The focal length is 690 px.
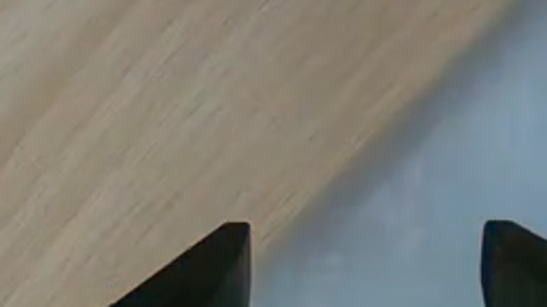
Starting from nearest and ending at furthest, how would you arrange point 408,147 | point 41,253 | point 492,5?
1. point 492,5
2. point 41,253
3. point 408,147

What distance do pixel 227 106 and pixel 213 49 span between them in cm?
1.3

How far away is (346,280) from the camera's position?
0.178m

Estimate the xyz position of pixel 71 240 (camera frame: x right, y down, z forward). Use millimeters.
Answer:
(-43, 18, 147)

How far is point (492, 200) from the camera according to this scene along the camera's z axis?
170 millimetres

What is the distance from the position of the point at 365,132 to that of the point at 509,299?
0.047 m

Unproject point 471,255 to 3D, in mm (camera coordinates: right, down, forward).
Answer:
(49, 25, 170)

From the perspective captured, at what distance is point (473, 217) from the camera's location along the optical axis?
171 millimetres

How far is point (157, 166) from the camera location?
0.143 metres

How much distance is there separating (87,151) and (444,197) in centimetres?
8.7

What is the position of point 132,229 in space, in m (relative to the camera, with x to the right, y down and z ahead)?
(-0.029, 0.016, 0.143)

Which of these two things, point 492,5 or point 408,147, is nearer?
point 492,5

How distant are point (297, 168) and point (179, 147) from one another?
2.6cm

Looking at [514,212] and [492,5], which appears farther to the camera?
[514,212]

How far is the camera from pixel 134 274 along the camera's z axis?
5.58 inches

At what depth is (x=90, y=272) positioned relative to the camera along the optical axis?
5.70 inches

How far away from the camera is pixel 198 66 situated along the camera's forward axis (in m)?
0.142

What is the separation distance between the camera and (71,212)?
0.148m

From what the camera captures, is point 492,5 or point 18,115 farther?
point 18,115

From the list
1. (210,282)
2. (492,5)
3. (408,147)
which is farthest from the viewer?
(408,147)

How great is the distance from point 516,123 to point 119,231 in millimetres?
99

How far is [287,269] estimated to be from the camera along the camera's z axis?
7.17 inches

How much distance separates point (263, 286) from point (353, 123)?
0.068 meters
